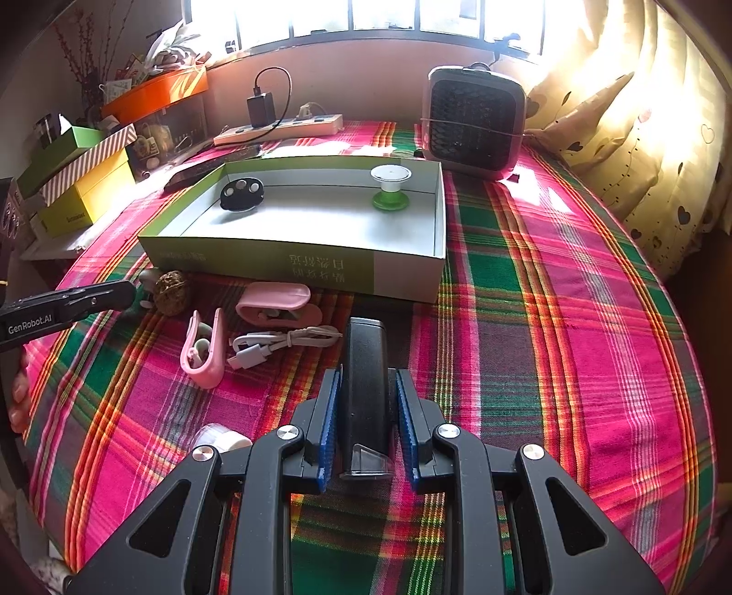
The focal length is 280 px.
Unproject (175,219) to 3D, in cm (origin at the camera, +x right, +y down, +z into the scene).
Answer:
(-18.1, -8.5, 21.9)

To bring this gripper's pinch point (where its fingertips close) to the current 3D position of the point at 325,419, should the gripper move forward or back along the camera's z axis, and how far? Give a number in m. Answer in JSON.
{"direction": "back", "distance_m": 0.042}

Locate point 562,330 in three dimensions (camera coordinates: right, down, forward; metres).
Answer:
(0.130, 0.015, 0.151)

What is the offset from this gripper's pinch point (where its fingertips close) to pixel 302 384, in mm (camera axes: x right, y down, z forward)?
(-33, 3, 9)

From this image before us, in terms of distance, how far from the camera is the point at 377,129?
443mm

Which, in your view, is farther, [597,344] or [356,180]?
[356,180]

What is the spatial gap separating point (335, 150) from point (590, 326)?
1.215 ft

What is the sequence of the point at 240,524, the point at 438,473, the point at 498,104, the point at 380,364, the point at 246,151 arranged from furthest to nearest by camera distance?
1. the point at 246,151
2. the point at 498,104
3. the point at 380,364
4. the point at 438,473
5. the point at 240,524

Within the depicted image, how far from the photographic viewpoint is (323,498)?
3.96 inches

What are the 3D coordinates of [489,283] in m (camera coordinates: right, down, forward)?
(0.086, -0.017, 0.179)

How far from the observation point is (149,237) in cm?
17.4

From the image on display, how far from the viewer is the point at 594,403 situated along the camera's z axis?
0.117 meters

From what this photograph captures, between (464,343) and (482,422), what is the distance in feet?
0.152

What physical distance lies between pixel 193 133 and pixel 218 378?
2.254ft

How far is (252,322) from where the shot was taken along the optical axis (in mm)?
159

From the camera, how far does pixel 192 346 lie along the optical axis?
136 mm

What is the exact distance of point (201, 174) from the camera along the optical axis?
0.324 metres

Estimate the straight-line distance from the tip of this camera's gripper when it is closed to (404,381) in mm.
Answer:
28

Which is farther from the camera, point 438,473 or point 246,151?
point 246,151

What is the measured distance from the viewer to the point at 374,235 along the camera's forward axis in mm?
212

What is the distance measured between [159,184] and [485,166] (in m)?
0.502

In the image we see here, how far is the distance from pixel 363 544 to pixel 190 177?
1.474 ft

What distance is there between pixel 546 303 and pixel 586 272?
7.3cm

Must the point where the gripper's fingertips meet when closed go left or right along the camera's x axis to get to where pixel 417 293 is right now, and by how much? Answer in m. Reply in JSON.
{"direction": "right", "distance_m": 0.030}

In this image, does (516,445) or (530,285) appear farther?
(530,285)

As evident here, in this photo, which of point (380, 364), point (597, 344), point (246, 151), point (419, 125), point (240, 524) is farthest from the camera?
point (419, 125)

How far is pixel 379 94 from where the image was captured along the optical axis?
47.6cm
